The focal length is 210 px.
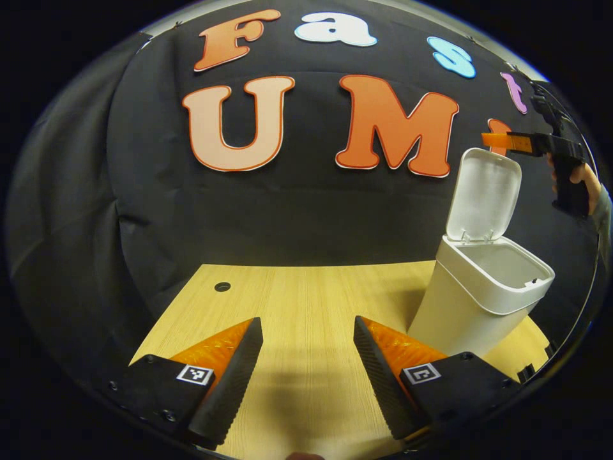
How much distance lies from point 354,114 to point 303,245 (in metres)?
0.474

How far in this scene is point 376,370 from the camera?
0.080 meters

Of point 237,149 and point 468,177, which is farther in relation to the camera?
point 237,149

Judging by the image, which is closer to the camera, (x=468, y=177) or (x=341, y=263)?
(x=468, y=177)

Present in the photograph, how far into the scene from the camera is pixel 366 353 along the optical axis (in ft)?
0.339

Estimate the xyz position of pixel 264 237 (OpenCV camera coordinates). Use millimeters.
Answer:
(-134, 26, 634)

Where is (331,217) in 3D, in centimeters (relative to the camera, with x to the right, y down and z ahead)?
(7.4, -4.3, 61.2)

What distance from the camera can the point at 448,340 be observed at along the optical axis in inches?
9.70

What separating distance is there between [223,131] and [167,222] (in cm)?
37.1

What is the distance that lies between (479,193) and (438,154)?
0.313 m

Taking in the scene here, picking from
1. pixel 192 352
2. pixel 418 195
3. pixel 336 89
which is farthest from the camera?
pixel 418 195

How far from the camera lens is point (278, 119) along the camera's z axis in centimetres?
45.5

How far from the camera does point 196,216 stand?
22.72 inches

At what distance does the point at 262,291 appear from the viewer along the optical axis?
1.931 ft

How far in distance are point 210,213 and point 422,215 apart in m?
0.697

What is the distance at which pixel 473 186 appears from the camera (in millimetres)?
283

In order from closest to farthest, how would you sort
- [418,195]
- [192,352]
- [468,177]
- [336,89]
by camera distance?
[192,352] → [468,177] → [336,89] → [418,195]

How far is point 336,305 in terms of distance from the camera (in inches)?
21.42

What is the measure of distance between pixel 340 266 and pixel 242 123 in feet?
2.003

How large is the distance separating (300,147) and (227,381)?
0.546m

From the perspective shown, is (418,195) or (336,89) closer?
(336,89)

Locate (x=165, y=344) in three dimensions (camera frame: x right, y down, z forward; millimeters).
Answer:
(-345, 316, 334)

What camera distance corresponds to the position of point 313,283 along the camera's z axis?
0.636 meters
